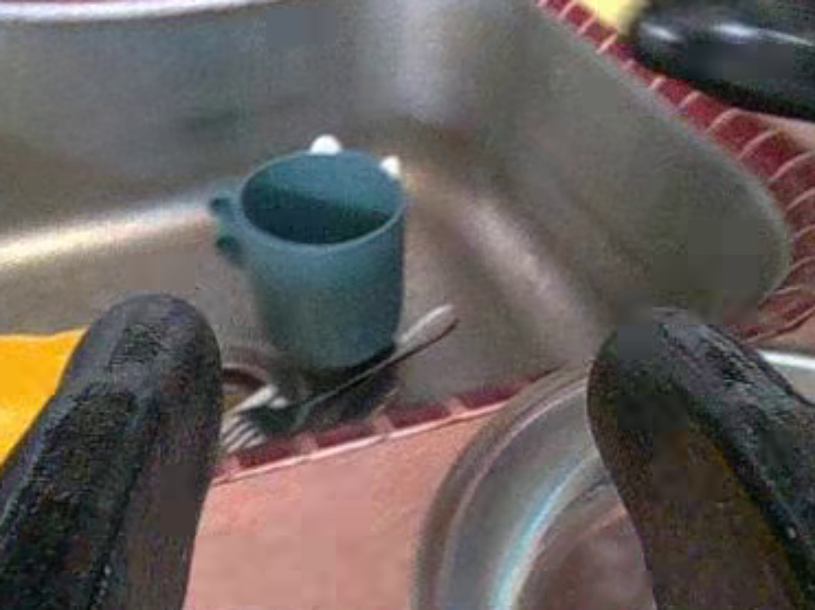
The width across the teal cup at (315, 224) works out to 82 millimeters.
The distance between the lens and the teal cup at (315, 224) is 460 millimeters.
